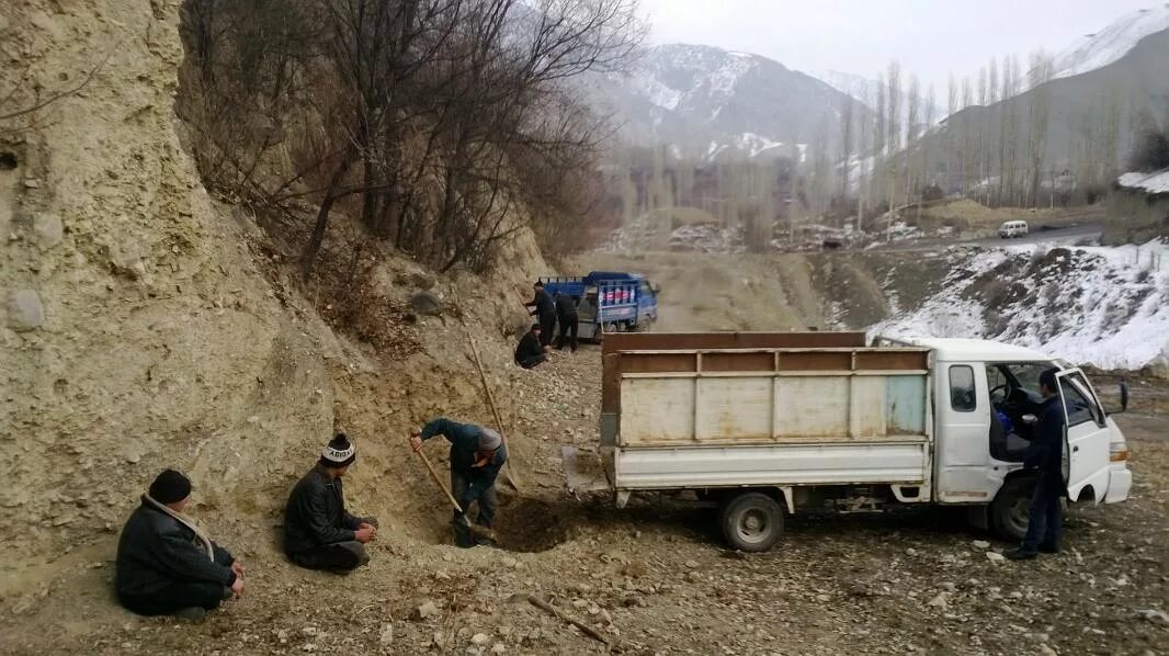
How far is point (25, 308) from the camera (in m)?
5.262
